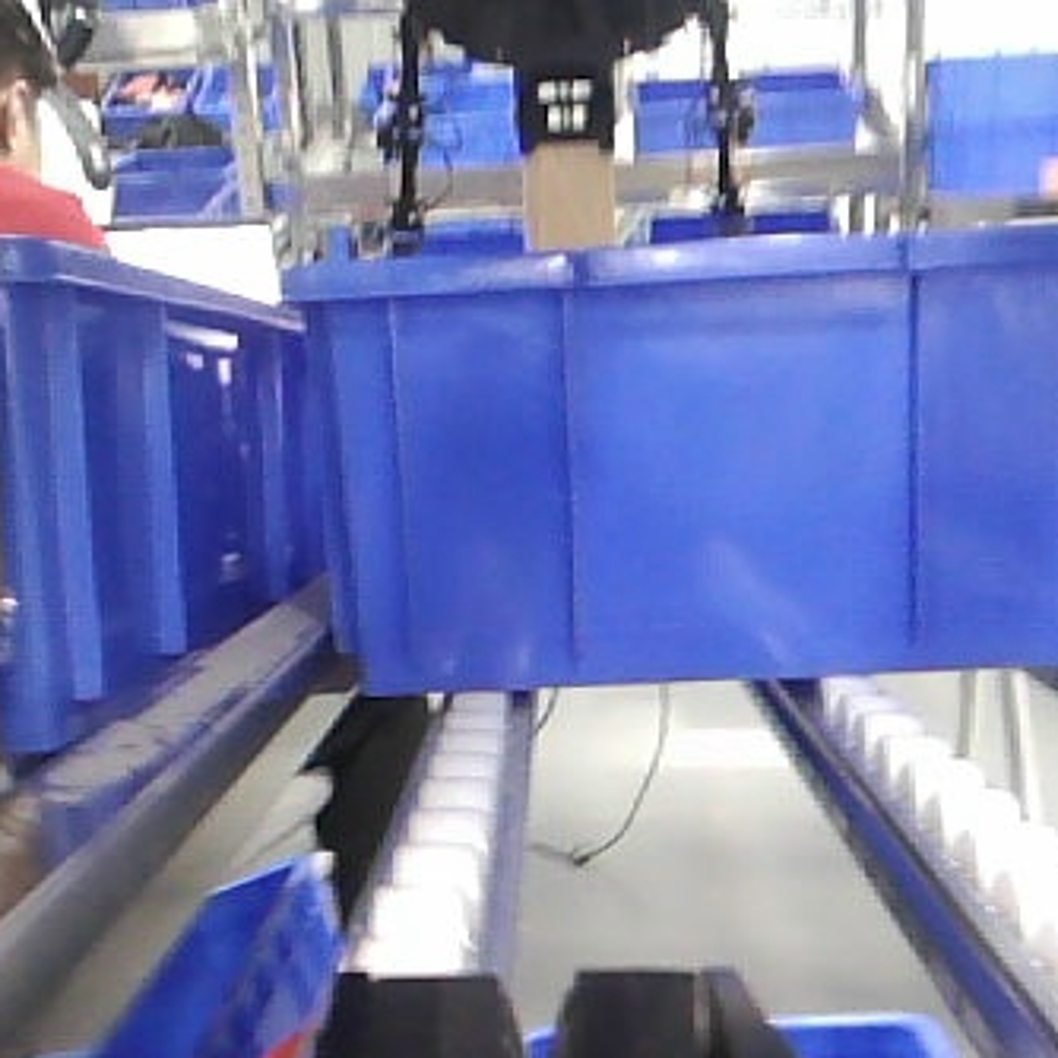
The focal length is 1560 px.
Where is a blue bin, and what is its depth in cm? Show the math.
Location: (815, 451)
Opposite edges: (743, 237), (762, 677)
Apparent span = sqrt((762 - 743)**2 + (677 - 237)**2) = 440 px
Actual span ~ 17.7 cm
Depth = focal length * actual span / apparent span = 1560 * 17.7 / 440 = 62.8 cm
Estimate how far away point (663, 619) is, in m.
0.640
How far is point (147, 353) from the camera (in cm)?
62.6
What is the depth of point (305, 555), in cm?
87.9
